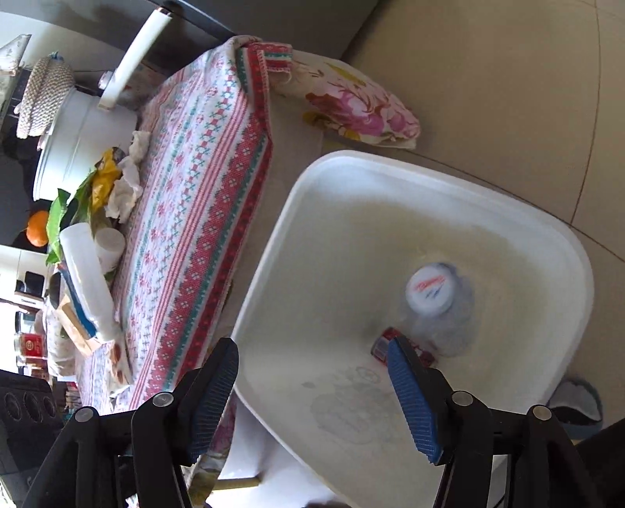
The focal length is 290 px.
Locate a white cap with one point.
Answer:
(430, 288)

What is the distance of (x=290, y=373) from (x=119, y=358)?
22.7 centimetres

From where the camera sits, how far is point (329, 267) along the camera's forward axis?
0.280m

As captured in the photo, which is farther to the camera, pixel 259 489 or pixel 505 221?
pixel 259 489

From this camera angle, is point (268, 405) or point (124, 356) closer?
point (268, 405)

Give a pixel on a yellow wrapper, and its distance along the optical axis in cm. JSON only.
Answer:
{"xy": [104, 179], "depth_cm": 32.8}

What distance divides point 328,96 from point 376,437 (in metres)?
0.360

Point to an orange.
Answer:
(37, 228)

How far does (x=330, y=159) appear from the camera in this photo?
0.692 feet

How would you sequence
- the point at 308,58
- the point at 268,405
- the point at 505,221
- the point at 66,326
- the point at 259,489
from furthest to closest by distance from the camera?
the point at 259,489 > the point at 66,326 > the point at 308,58 > the point at 268,405 > the point at 505,221

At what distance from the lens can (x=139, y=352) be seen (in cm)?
28.4

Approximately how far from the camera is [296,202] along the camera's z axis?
0.759 ft

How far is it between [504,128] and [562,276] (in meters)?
0.353

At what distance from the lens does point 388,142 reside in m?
0.366

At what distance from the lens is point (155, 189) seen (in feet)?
1.011

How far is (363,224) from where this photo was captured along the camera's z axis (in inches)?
10.74

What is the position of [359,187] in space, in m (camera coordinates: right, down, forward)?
(0.037, -0.061, 0.232)

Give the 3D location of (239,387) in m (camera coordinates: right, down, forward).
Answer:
(-0.065, 0.111, 0.236)

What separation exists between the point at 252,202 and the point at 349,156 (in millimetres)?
103

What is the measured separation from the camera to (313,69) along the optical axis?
0.900 ft

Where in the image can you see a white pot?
[74, 136]
